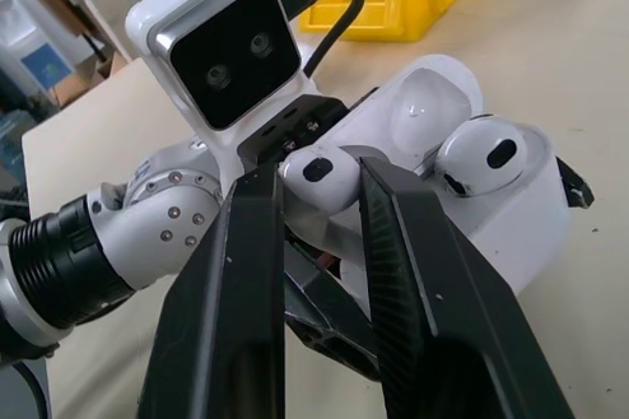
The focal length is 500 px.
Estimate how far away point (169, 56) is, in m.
0.148
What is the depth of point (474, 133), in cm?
11.8
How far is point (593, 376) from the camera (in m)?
0.166
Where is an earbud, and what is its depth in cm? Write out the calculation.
Location: (484, 154)
Edge pixels: (435, 171), (525, 141)
Apparent size = √((525 − 435)² + (171 − 141)²) = 95 px
Real size ≈ 2.1 cm
Depth = focal length × real size ÷ apparent size = 500 × 2.1 ÷ 95 = 11.1 cm
